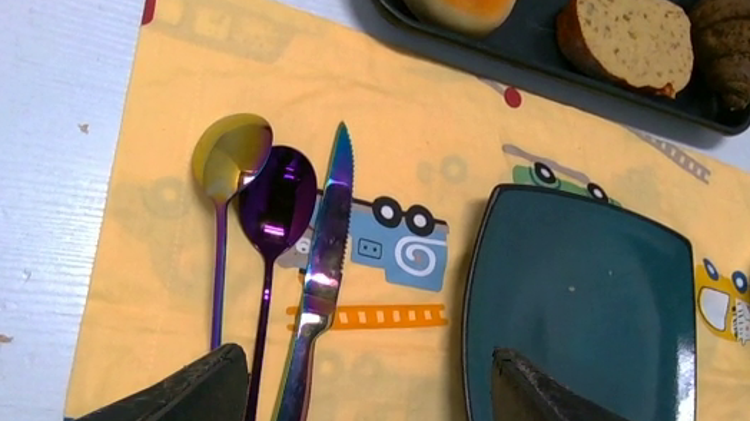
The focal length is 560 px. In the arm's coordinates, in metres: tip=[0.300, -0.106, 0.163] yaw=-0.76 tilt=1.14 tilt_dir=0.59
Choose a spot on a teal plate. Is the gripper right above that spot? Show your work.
Teal plate: at (580, 284)
Where the gripper would land: (249, 383)
Offset right in the picture ≈ 0.203 m
Offset up in the picture ≈ 0.067 m
Picture right, in the arm's axes = (cos(yaw), sin(yaw)) = (cos(-0.76), sin(-0.76)) = (0.725, -0.689)
Picture up, in the arm's axes = (-sin(yaw), cos(yaw)) = (0.689, 0.725)
Move = offset right × picture right + offset up × picture up = 0.203 × (0.725, -0.689) + 0.067 × (0.689, 0.725) = (0.193, -0.091) m
Target = tip + move = (0.300, -0.106) + (0.193, -0.091) = (0.493, -0.197) m
Length of the move = √(0.193² + (-0.091)²) = 0.213 m
Lined up (within 0.02 m)? 0.213 ≥ 0.02, so no
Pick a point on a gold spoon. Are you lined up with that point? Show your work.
Gold spoon: at (234, 146)
Where the gripper would land: (249, 383)
Offset right in the picture ≈ -0.019 m
Offset up in the picture ≈ 0.113 m
Picture right, in the arm's axes = (cos(yaw), sin(yaw)) = (cos(-0.76), sin(-0.76)) = (0.725, -0.689)
Picture up, in the arm's axes = (-sin(yaw), cos(yaw)) = (0.689, 0.725)
Move = offset right × picture right + offset up × picture up = -0.019 × (0.725, -0.689) + 0.113 × (0.689, 0.725) = (0.064, 0.095) m
Target = tip + move = (0.300, -0.106) + (0.064, 0.095) = (0.364, -0.011) m
Length of the move = √(0.064² + 0.095²) = 0.115 m
Lined up (within 0.02 m)? 0.115 ≥ 0.02, so no
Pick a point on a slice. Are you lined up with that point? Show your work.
Slice: at (624, 36)
Where the gripper would land: (249, 383)
Offset right in the picture ≈ 0.240 m
Offset up in the picture ≈ 0.245 m
Picture right, in the arm's axes = (cos(yaw), sin(yaw)) = (cos(-0.76), sin(-0.76)) = (0.725, -0.689)
Picture up, in the arm's axes = (-sin(yaw), cos(yaw)) = (0.689, 0.725)
Move = offset right × picture right + offset up × picture up = 0.240 × (0.725, -0.689) + 0.245 × (0.689, 0.725) = (0.343, 0.012) m
Target = tip + move = (0.300, -0.106) + (0.343, 0.012) = (0.643, -0.094) m
Length of the move = √(0.343² + 0.012²) = 0.343 m
Lined up (within 0.02 m)? 0.343 ≥ 0.02, so no
